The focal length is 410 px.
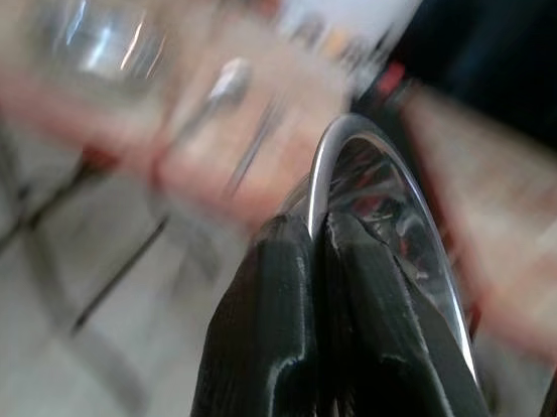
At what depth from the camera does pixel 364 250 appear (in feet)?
0.238

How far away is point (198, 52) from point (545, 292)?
45.9 centimetres

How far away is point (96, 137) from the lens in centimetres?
31.0

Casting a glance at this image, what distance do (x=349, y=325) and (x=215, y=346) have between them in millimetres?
21

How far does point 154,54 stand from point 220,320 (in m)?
0.374

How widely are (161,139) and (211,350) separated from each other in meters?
0.262

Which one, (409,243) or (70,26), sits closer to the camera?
(409,243)

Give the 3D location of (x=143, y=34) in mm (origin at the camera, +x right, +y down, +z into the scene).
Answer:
(-126, -163, 374)

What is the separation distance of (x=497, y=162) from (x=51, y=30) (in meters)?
0.806

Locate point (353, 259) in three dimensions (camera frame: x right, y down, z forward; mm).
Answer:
(13, 9, 71)

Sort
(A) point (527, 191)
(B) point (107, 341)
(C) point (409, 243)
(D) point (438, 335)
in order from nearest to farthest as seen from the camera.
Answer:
(D) point (438, 335) < (C) point (409, 243) < (A) point (527, 191) < (B) point (107, 341)

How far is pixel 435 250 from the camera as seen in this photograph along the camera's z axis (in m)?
0.217

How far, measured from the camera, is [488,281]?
0.369 m

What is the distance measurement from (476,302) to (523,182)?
1.770ft

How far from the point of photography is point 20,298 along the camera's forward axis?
3.030 feet

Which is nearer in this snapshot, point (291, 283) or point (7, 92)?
point (291, 283)

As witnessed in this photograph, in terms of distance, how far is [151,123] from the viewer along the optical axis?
314 mm

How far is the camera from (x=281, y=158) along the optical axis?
0.370m

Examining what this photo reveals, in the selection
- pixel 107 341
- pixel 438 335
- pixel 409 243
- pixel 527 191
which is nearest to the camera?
pixel 438 335

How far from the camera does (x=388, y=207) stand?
8.06 inches

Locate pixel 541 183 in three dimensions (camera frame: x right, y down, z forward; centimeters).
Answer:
(55.0, -5.2, 83.7)

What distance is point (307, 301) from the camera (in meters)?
0.063
